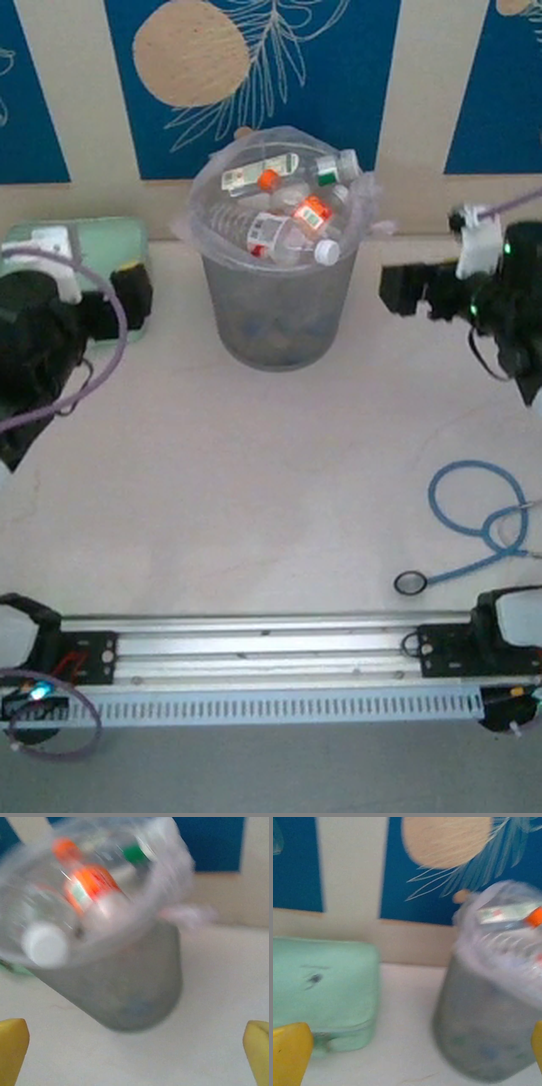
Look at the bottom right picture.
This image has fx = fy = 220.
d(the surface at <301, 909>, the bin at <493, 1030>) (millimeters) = 467
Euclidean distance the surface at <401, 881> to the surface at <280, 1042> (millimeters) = 446
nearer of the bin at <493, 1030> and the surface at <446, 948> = bin at <493, 1030>
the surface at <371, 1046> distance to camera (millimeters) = 437
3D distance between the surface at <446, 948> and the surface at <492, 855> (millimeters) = 262
